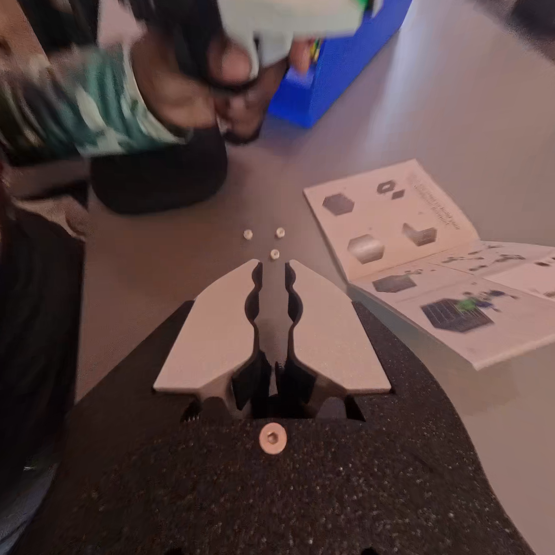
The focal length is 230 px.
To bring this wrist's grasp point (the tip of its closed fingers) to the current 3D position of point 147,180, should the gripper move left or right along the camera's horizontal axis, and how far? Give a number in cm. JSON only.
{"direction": "left", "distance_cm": 11.6}

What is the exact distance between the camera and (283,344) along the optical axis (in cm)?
16.8

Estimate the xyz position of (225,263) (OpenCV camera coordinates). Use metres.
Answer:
(-0.043, -0.012, 0.194)

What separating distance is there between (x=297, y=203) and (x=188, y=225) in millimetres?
102

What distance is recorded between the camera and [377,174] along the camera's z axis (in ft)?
0.745

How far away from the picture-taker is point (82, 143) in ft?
0.686

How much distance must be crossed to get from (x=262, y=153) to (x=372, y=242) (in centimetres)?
14.6

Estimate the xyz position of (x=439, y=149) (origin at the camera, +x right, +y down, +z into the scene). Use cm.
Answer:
(16.7, -13.1, 24.0)

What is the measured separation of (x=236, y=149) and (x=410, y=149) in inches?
7.17

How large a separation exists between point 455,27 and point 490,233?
0.356m

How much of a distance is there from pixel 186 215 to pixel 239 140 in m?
0.080

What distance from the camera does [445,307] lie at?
0.396 ft

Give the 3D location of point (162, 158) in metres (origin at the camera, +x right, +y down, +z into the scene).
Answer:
(-0.108, -0.112, 0.219)

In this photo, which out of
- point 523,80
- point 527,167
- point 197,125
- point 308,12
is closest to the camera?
point 308,12

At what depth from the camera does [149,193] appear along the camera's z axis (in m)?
0.206

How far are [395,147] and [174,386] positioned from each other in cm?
28.6

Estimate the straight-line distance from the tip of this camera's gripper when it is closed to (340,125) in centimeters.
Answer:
20.9

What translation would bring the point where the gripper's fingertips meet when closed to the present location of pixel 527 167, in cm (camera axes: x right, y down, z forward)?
(24.7, -10.0, 8.4)

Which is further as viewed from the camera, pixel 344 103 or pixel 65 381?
pixel 344 103

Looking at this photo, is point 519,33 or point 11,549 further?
point 519,33

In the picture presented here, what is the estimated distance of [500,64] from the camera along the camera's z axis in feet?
0.972

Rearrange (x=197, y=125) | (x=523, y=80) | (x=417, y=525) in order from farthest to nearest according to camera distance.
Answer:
1. (x=523, y=80)
2. (x=197, y=125)
3. (x=417, y=525)

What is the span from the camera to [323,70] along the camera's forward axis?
0.200 meters

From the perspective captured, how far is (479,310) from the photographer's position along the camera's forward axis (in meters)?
0.113

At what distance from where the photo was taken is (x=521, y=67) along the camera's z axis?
0.961ft

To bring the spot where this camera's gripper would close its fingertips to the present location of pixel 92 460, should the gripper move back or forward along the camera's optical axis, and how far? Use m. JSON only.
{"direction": "back", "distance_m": 0.095}
